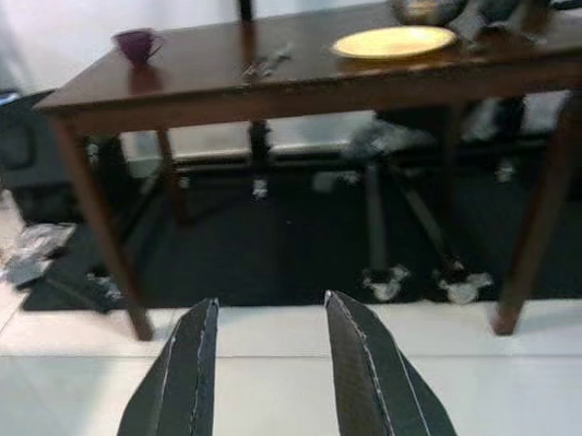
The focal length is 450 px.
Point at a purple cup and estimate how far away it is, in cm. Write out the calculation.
Location: (137, 44)
Edge pixels: (125, 54), (149, 30)
Apparent size = sqrt((149 - 125)**2 + (54 - 30)**2) = 34 px
Actual size ~ 7.5 cm
Distance from the camera = focal length * actual size / apparent size = 450 * 7.5 / 34 = 99.3 cm
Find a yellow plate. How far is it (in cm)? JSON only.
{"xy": [393, 42], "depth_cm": 80.3}
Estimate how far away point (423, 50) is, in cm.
74.0
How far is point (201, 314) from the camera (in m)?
0.098
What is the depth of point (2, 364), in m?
1.158
